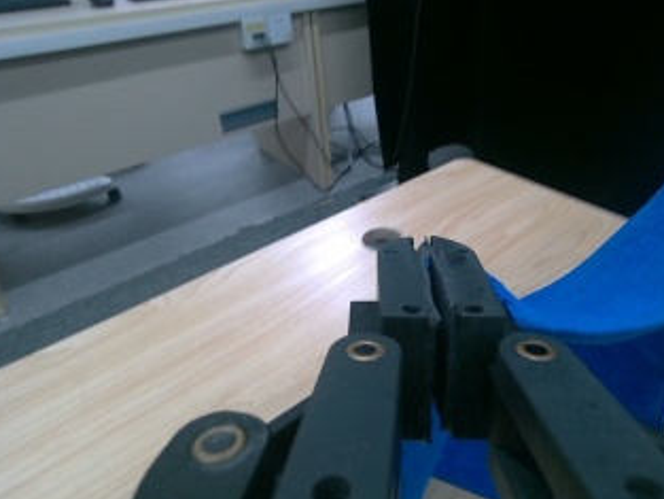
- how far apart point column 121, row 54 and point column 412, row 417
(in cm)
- Approximately 146.5 cm.
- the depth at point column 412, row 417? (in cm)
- Approximately 7.8 cm.
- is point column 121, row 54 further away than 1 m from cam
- Yes.
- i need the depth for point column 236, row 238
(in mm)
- Approximately 1640 mm.
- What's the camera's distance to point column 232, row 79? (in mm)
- Approximately 1502 mm.
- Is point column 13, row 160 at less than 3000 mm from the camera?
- Yes.
